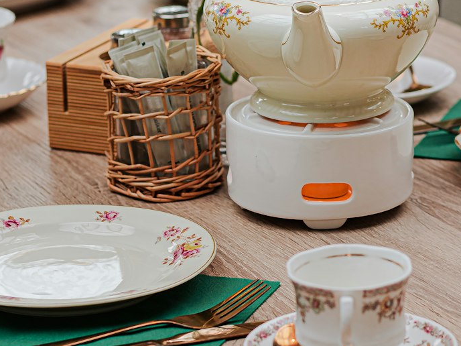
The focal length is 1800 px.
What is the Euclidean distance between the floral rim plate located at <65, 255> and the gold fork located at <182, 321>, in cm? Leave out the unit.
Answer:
13.9
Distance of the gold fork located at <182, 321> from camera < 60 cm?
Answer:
No
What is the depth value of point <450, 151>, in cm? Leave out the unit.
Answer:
155.8
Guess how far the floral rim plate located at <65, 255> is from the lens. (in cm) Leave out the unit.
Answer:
136.4
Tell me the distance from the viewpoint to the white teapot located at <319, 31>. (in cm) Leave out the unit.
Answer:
132.9
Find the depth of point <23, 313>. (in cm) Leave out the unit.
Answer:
128.4
